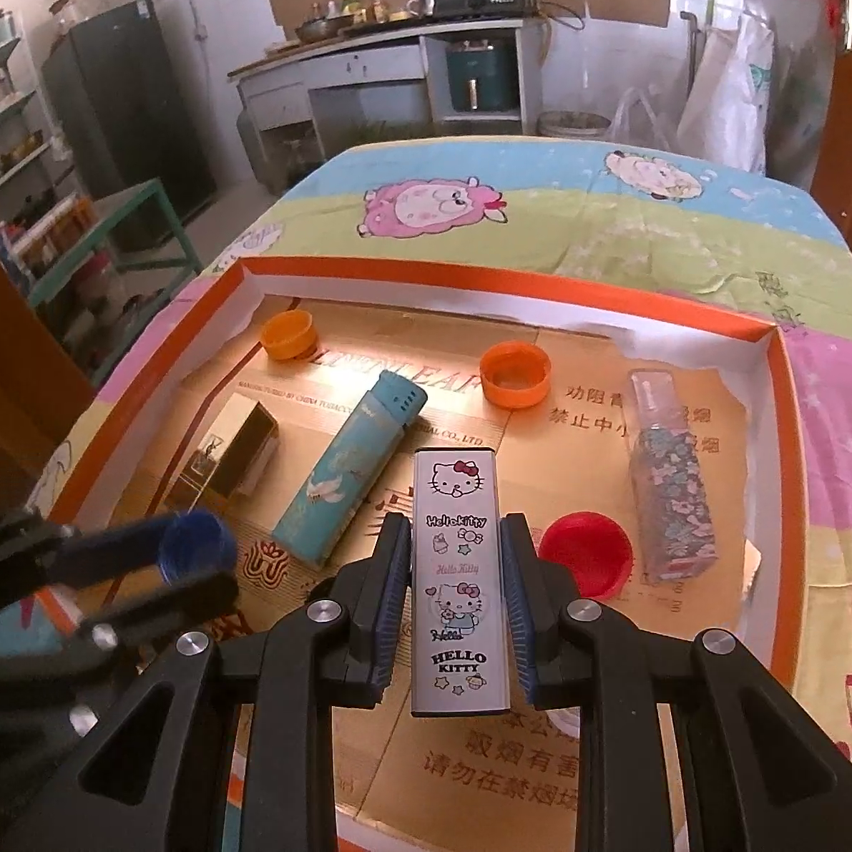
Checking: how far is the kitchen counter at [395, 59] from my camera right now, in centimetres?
Approx. 113.6 centimetres.
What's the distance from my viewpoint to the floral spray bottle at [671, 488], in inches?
Approx. 5.2 inches.
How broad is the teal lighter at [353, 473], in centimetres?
Approx. 2.3 centimetres.
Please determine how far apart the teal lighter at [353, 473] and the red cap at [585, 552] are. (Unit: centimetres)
Approx. 8.6 centimetres.
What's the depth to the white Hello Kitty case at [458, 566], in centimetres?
Approx. 11.3 centimetres.
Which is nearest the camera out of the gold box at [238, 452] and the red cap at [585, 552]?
The red cap.
